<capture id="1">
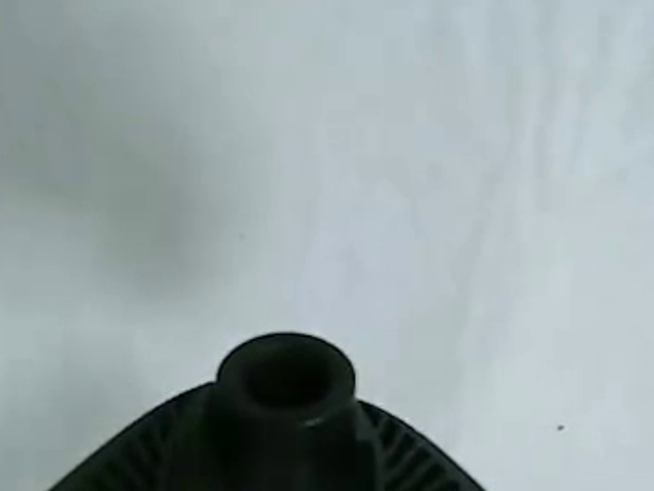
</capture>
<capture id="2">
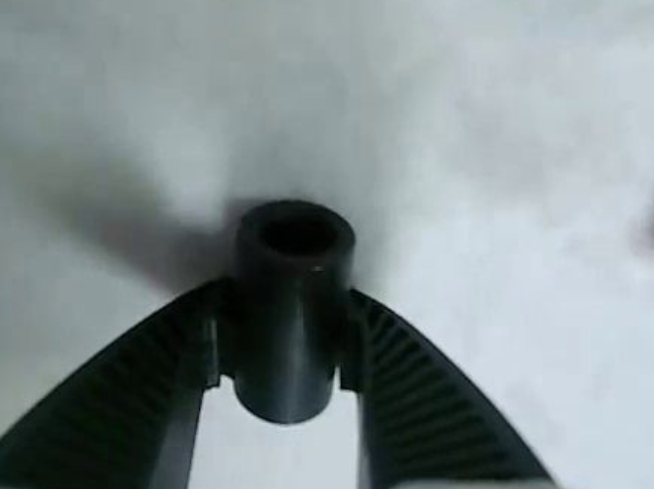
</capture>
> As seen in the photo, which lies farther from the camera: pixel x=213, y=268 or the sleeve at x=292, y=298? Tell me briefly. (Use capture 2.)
Probably pixel x=213, y=268.
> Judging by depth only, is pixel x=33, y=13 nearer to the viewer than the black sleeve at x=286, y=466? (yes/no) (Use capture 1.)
No
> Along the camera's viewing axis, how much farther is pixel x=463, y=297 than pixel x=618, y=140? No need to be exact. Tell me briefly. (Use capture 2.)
Something like 2 cm.
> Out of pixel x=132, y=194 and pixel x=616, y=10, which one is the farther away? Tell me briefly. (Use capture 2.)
My answer is pixel x=132, y=194.
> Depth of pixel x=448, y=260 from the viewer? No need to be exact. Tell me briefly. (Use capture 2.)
The depth is 15 cm.
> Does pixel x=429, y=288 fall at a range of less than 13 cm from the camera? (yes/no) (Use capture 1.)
No
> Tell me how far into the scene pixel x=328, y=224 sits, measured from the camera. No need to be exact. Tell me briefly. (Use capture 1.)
Roughly 17 cm.
